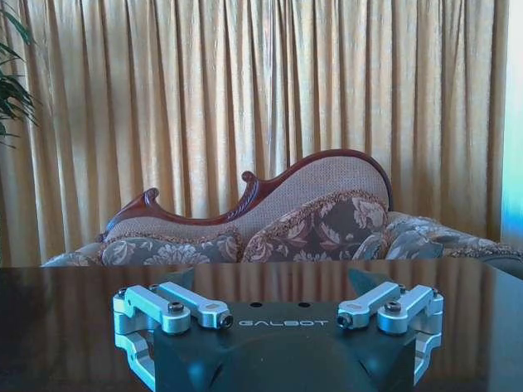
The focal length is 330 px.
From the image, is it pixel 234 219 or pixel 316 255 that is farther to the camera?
pixel 234 219

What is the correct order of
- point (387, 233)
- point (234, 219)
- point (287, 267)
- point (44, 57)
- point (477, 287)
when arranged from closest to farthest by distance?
point (477, 287), point (287, 267), point (387, 233), point (234, 219), point (44, 57)

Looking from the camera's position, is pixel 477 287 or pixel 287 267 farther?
pixel 287 267

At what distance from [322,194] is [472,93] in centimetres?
150.3

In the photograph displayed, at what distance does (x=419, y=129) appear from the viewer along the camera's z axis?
2.38 metres

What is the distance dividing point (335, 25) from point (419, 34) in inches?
23.55

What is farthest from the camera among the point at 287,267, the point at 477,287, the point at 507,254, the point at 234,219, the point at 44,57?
the point at 44,57

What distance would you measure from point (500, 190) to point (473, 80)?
2.674 ft

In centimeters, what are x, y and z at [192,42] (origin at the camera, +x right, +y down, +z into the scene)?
(-48.8, -108.9, 229.3)

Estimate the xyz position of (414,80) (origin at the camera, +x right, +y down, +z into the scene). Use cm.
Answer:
(109.4, -82.7, 233.4)

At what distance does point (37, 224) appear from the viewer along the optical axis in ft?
7.91

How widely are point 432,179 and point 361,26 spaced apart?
1.22 meters

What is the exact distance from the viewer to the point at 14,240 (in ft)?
7.94

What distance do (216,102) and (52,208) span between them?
148.2 cm

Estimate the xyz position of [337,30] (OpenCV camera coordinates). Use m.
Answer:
(0.538, -1.183, 2.317)

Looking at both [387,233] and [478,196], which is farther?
[478,196]

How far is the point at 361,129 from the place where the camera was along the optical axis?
2.38 meters

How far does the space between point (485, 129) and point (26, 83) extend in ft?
10.89

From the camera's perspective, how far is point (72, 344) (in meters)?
0.38

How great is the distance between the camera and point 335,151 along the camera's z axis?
1834mm

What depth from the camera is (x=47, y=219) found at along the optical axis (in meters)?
2.41

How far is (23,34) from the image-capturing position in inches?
74.98

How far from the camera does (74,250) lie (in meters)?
2.42
